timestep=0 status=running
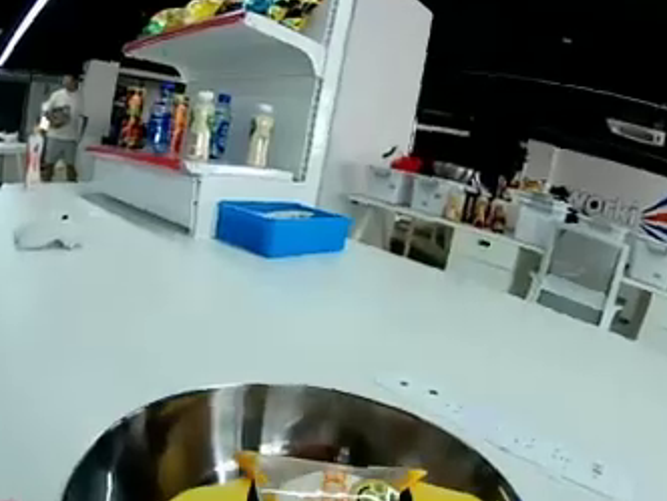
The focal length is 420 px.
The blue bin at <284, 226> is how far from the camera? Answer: Around 86.8 cm.
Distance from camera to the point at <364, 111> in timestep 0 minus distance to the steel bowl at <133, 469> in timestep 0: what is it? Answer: 279.8 cm behind.
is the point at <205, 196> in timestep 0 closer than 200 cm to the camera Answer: yes
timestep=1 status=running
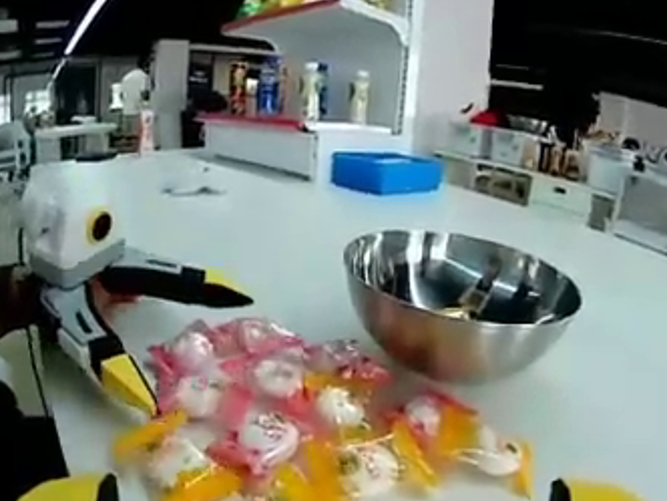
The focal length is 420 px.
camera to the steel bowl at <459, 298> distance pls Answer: Its depth is about 37.8 cm.
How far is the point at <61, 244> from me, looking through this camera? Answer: Roughly 26.6 cm from the viewpoint.
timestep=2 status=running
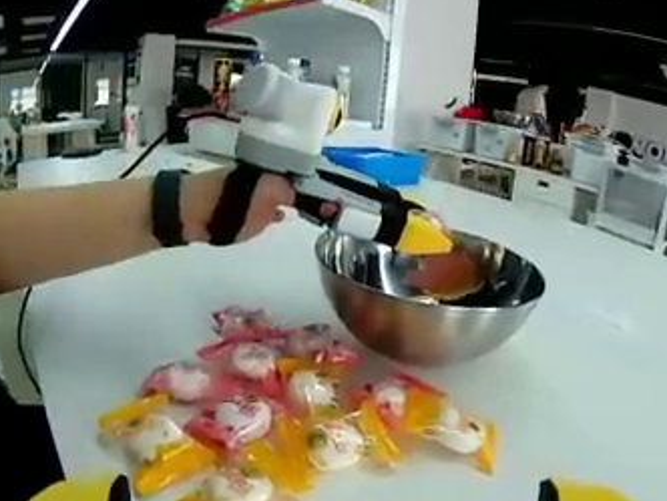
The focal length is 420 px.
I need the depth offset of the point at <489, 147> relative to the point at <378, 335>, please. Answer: Around 232.7 cm deeper.
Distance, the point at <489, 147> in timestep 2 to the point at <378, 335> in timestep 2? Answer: Around 264.2 cm.
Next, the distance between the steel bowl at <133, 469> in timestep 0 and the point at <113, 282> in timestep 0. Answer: I get 47.7 cm.
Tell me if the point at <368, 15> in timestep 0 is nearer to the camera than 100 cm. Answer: no
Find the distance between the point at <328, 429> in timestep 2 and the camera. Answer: Close to 24.4 cm.
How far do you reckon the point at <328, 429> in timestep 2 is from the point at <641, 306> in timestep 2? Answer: Approximately 54.4 cm.
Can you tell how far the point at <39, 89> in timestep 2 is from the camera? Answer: It's roughly 530.8 cm from the lens.
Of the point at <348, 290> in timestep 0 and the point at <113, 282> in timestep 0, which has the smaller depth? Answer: Looks like the point at <113, 282> in timestep 0.
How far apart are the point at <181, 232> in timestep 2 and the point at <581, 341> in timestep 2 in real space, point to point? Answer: approx 42.5 cm
